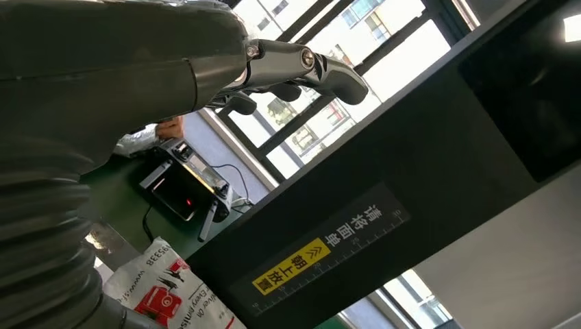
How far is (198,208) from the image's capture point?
0.530 m
